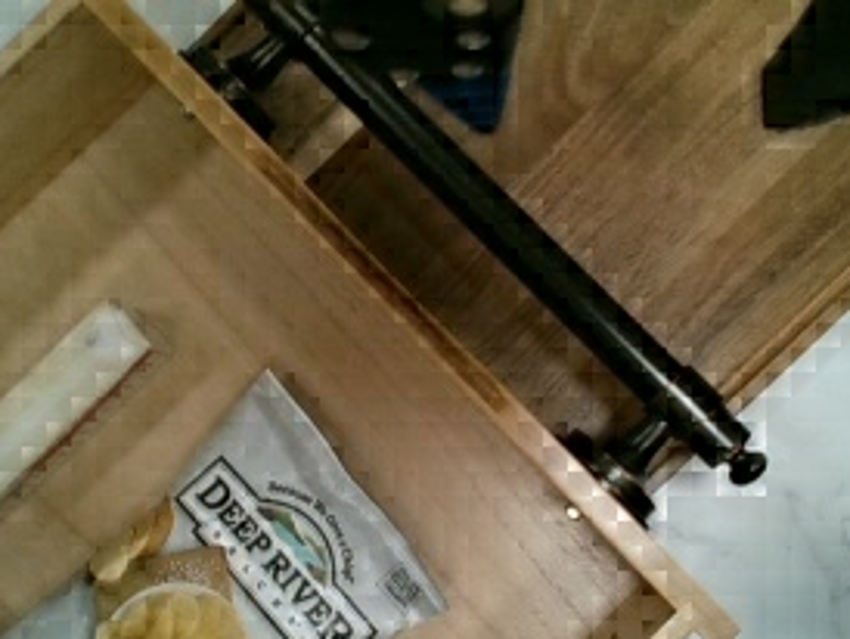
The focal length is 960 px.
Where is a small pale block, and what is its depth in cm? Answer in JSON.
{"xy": [38, 411], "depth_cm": 41.6}
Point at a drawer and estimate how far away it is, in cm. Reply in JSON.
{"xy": [240, 265], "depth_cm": 44.9}
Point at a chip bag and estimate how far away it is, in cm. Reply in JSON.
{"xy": [271, 572], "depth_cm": 40.0}
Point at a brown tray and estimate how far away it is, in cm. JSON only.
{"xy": [733, 200], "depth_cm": 44.7}
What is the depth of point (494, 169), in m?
0.46
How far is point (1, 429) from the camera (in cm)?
41.6
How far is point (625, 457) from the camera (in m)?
0.36
